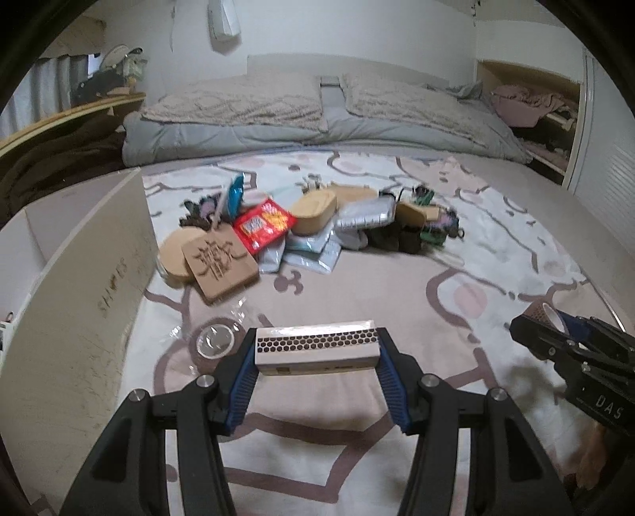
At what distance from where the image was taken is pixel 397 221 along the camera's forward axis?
0.284 m

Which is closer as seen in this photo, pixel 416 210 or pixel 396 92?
pixel 416 210

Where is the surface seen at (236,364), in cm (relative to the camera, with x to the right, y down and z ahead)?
(-3.1, 3.6, 8.7)

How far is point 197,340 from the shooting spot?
0.522ft

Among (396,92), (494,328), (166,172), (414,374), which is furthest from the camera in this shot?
(396,92)

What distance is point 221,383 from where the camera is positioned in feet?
0.252

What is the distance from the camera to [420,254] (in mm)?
278

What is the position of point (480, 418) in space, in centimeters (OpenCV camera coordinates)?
(5.7, 5.1, 5.9)

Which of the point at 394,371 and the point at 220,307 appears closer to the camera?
the point at 394,371

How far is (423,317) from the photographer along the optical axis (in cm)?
20.2

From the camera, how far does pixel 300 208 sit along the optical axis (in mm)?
283

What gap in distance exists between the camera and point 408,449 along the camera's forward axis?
0.116 metres

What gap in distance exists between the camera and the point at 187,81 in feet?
2.635

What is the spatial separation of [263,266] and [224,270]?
0.043 m

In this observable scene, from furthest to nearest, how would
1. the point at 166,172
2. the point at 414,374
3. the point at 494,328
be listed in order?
the point at 166,172, the point at 494,328, the point at 414,374

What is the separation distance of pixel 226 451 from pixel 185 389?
8.9 cm

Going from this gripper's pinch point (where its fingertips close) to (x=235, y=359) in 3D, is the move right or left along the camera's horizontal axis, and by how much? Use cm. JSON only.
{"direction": "left", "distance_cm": 3.2}

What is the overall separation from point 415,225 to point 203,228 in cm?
26.0

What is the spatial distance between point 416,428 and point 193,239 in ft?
0.901

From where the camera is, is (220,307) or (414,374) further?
(220,307)

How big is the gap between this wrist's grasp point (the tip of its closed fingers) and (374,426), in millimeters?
76

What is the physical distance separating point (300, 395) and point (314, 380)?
0.050 feet

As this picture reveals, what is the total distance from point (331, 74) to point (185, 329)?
1.280m

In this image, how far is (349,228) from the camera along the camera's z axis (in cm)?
27.9

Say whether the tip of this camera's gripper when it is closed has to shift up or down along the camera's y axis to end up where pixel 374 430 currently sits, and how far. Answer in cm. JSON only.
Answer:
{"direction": "down", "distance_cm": 6.7}

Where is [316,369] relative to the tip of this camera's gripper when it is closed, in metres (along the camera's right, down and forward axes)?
(0.001, 0.009, -0.025)

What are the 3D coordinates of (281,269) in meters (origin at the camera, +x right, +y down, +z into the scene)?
(-0.036, -0.004, 0.257)
